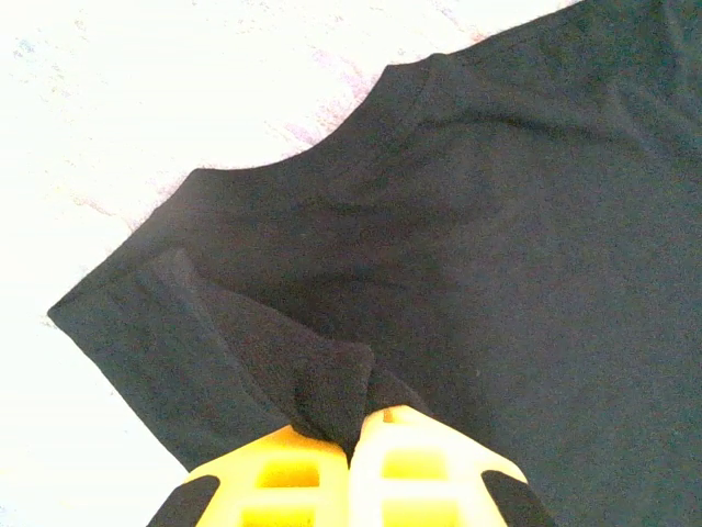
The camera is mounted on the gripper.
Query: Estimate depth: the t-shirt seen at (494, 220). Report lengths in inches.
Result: 10.3 in.
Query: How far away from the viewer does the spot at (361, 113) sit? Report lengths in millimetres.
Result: 248 mm.
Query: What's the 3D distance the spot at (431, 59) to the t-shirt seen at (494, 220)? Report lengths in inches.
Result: 4.1 in.
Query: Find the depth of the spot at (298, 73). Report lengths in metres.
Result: 0.242 m.
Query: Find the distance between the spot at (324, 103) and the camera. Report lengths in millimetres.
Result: 244 mm.
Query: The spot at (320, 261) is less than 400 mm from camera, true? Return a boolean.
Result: True
